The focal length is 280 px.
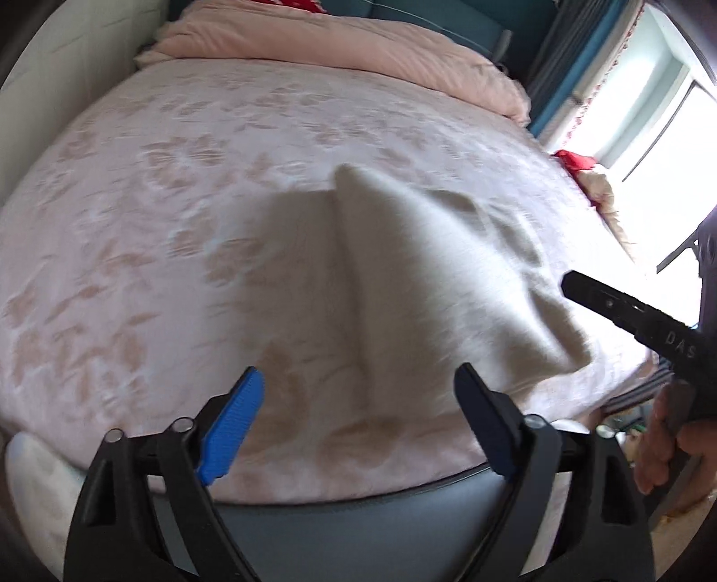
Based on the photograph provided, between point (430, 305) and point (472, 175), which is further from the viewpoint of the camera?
point (472, 175)

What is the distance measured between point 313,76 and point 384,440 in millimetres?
801

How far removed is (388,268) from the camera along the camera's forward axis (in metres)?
0.209

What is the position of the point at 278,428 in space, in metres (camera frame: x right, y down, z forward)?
(-0.057, 0.097, 0.171)

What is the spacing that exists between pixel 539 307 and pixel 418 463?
18.9 centimetres

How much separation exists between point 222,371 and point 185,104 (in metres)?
0.500

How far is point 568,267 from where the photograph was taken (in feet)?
1.452

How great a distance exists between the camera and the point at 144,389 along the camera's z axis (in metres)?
0.138

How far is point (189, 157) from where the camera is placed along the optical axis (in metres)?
0.276

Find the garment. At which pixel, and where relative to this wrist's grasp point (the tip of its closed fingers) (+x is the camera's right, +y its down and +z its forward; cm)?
[430, 278], offset (5.3, -4.4, 6.4)

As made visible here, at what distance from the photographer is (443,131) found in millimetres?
574

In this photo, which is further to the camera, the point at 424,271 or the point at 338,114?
the point at 338,114

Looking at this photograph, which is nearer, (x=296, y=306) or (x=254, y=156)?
(x=296, y=306)

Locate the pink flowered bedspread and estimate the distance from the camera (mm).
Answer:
[157, 233], 203 mm

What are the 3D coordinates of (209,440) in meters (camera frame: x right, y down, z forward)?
(-0.043, 0.043, 0.062)

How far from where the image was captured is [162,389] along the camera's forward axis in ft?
0.474

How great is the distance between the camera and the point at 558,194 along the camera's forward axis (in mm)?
698

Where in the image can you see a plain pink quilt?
(341, 49)

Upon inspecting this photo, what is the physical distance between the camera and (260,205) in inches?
10.52

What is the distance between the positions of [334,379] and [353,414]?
0.102ft
